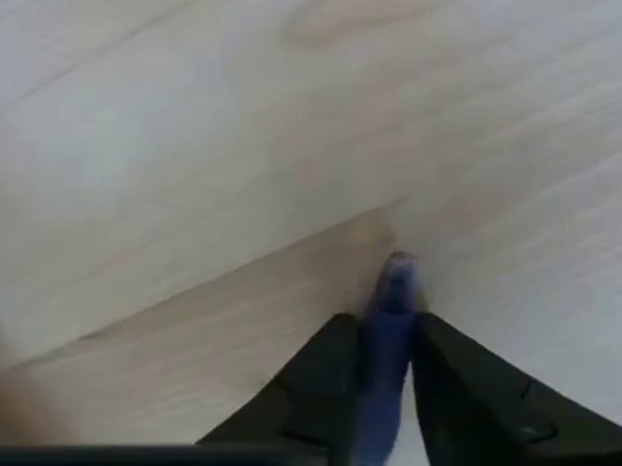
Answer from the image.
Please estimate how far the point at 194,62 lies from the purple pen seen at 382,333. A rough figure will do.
6cm
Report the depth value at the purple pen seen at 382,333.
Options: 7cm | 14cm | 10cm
10cm
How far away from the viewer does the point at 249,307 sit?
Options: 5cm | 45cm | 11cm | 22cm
11cm
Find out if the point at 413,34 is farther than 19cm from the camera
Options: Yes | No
No
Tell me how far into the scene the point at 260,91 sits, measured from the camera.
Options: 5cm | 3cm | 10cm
10cm
